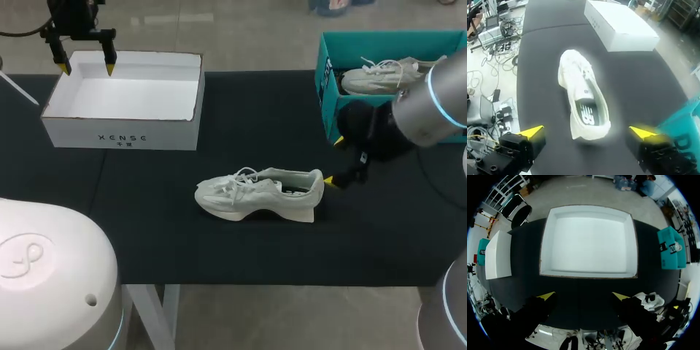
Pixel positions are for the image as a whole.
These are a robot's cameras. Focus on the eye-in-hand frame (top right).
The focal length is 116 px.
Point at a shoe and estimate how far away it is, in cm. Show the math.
Pixel: (583, 96)
Edge pixels: (568, 99), (601, 91)
Size in pixels = √((601 − 568)² + (99 − 91)²) = 34 px
True size ≈ 7.6 cm
Depth = focal length × true size / size in pixels = 116 × 7.6 / 34 = 25.9 cm
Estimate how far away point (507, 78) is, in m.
1.149
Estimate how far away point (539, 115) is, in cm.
29.7
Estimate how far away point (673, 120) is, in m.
0.245
